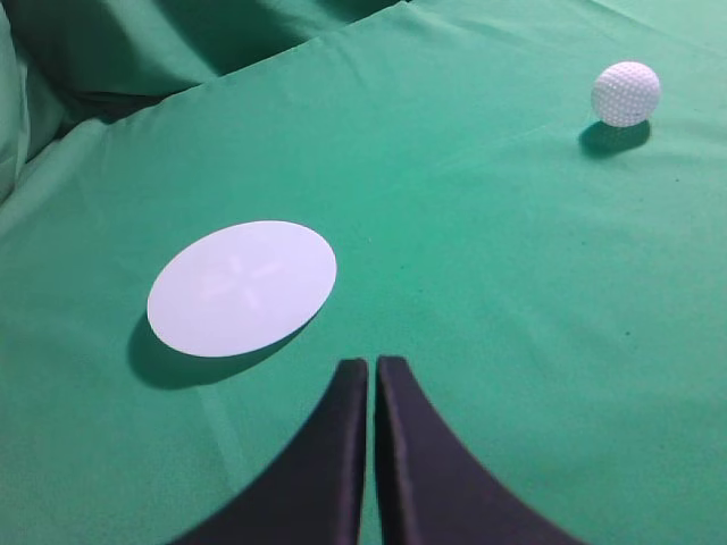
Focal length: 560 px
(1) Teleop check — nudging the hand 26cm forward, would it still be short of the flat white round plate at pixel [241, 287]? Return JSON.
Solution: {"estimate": false}
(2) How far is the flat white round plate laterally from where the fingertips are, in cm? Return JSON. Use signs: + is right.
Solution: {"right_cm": -7.8}
